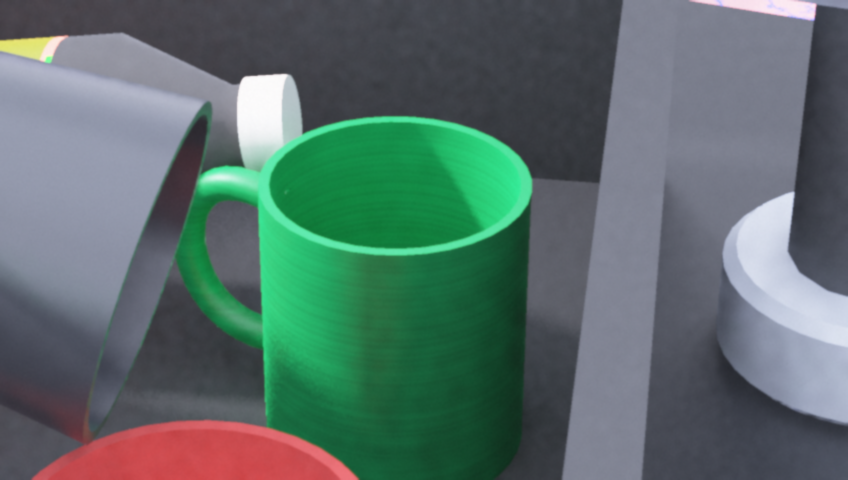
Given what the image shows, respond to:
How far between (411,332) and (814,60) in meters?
0.151

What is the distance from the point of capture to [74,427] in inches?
17.67

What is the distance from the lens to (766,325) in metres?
0.657

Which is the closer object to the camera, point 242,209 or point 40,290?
point 40,290

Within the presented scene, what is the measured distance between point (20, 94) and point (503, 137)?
34.8 centimetres

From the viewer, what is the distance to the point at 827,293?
659 mm

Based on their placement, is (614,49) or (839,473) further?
(614,49)

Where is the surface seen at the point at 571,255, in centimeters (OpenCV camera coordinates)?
(5.0, 0.5, 73.6)

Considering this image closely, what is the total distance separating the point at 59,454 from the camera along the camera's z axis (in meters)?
0.640

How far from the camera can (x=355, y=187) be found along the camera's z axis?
2.122ft

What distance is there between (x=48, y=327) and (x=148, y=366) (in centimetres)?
24.7

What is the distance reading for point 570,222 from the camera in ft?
2.476

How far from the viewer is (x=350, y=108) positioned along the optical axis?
775mm

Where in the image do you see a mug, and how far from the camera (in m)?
[384, 319], 0.586 m

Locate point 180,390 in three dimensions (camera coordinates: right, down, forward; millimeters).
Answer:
(-75, 46, 668)

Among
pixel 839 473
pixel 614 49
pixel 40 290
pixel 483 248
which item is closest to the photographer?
pixel 40 290

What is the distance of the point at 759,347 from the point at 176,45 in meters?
0.242

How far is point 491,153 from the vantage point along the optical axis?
0.628 meters
